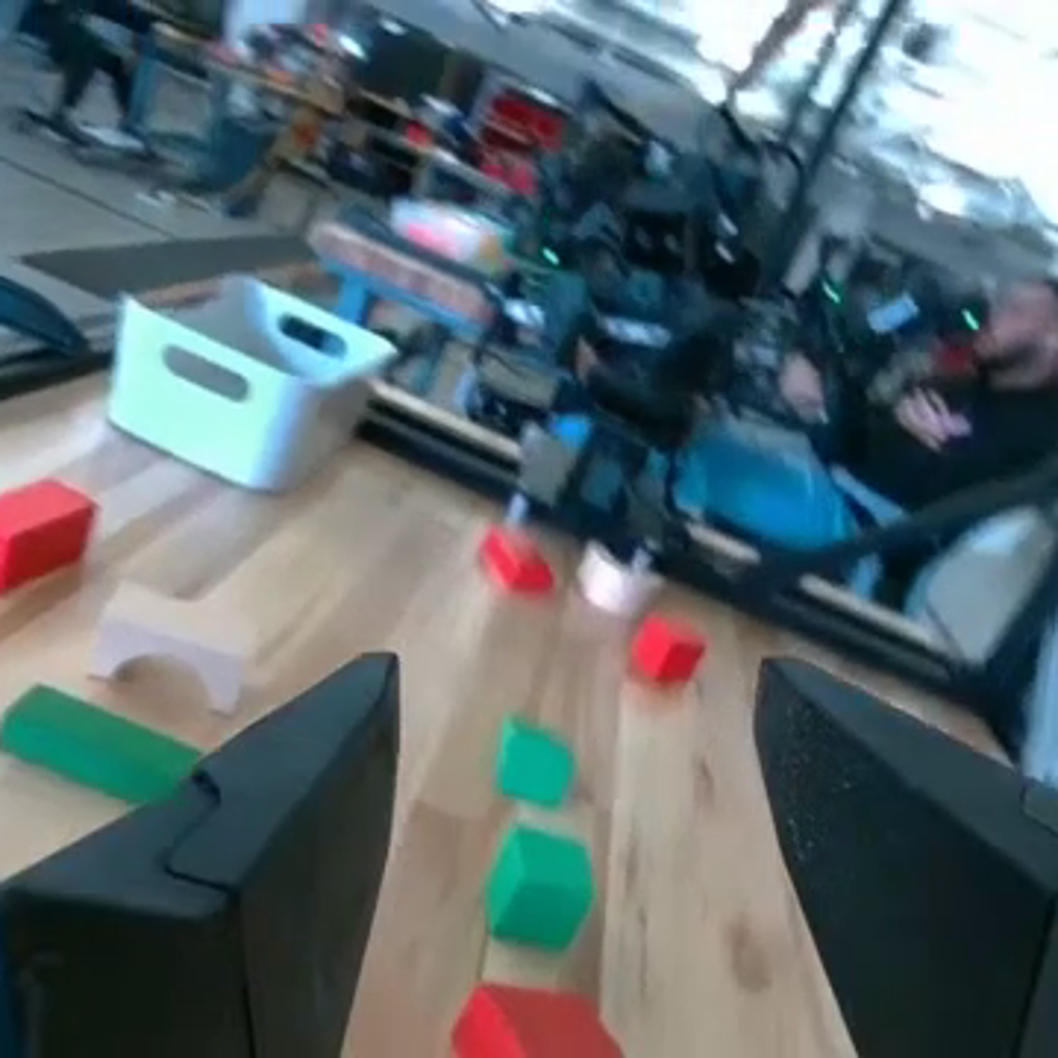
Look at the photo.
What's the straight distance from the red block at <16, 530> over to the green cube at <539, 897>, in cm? 26.6 cm
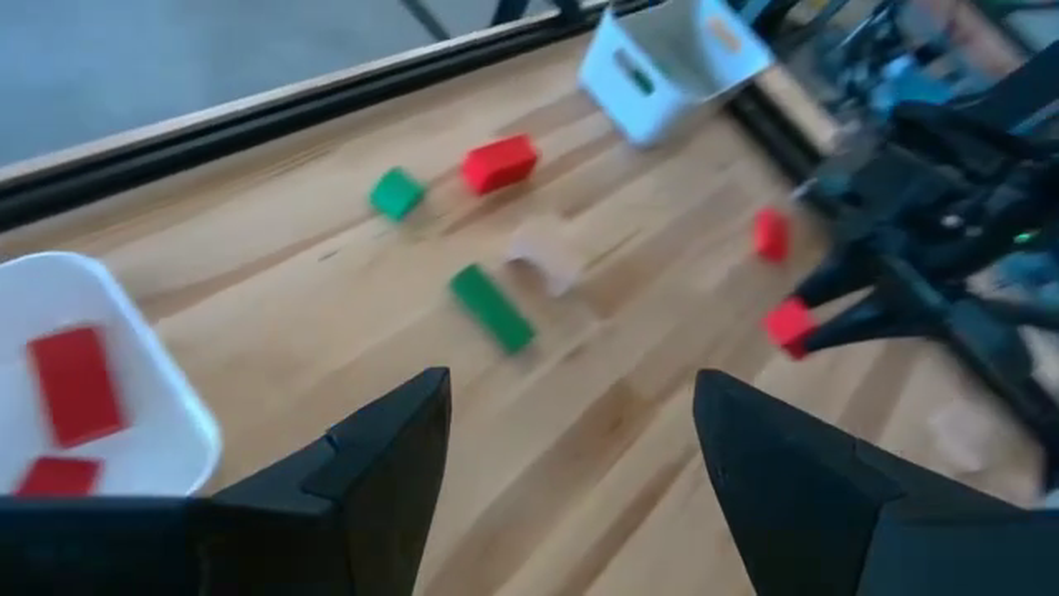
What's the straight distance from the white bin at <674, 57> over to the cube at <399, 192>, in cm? 44.4 cm
